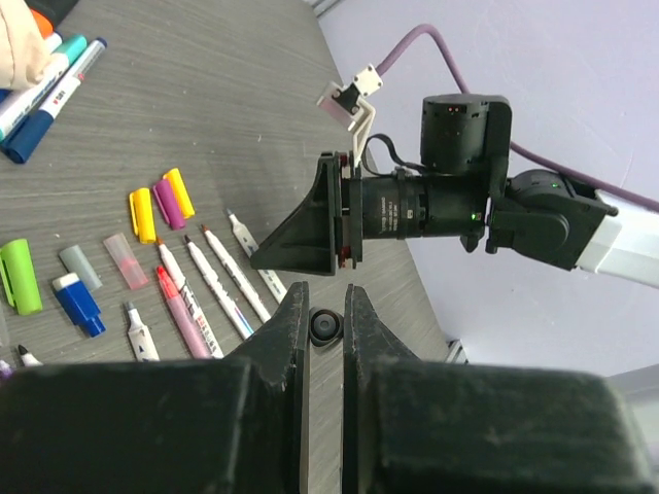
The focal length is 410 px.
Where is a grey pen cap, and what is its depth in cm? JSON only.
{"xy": [72, 256], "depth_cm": 24.6}
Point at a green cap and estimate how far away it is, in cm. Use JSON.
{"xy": [16, 270], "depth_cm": 21.9}
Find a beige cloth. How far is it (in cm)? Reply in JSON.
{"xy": [24, 51], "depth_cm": 23.1}
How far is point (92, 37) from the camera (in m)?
0.326
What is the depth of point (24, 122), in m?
0.251
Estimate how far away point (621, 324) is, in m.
0.661
